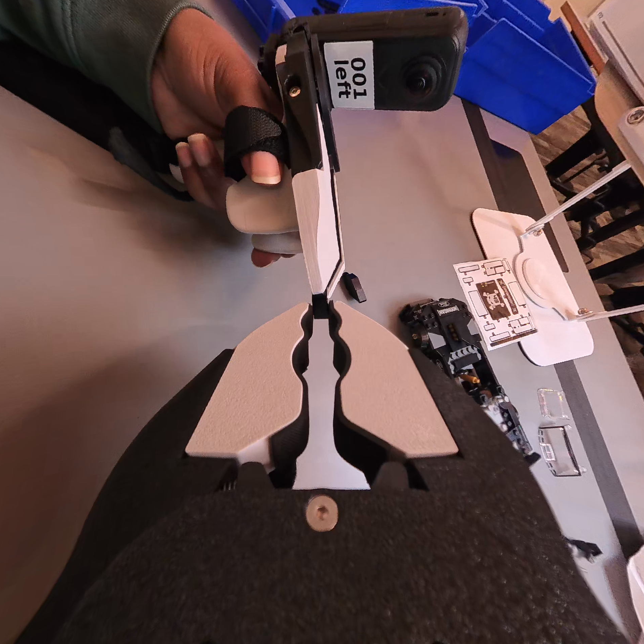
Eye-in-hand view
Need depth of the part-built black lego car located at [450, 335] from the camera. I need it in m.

About 0.246 meters.

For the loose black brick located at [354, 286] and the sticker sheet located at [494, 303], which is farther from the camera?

The sticker sheet.

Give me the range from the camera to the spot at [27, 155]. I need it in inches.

About 7.2 inches.

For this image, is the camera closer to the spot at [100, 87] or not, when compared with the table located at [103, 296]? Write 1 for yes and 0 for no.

0

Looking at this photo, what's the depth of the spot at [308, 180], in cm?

About 12.5 centimeters.

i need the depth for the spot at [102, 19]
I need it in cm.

About 15.8 centimeters.

